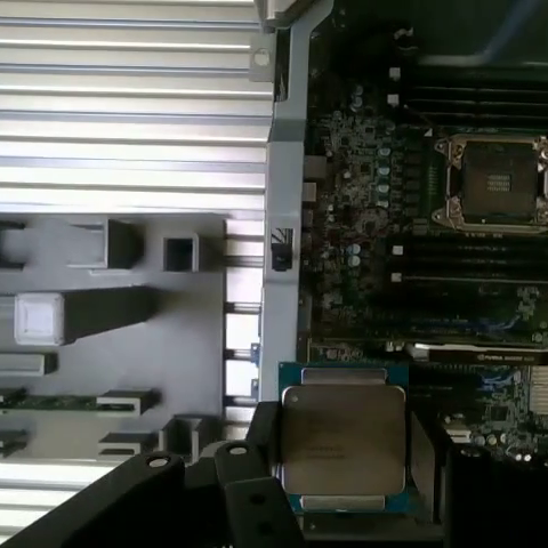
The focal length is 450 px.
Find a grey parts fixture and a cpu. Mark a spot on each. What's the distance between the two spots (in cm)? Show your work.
Grey parts fixture: pixel (81, 331), depth ~ 26.1 cm
Cpu: pixel (343, 438), depth ~ 15.5 cm
Difference in the image plane ~ 14.6 cm
Depth difference = 26.1 - 15.5 = 10.6 cm
Straight-line distance = sqrt(difference in the image plane**2 + depth difference**2) = sqrt(14.6**2 + 10.6**2) = 18.0 cm
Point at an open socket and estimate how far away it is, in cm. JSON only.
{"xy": [499, 184], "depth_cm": 35.1}
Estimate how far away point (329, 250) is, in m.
0.35
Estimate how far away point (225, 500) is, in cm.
8.8
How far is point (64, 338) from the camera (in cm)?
24.0
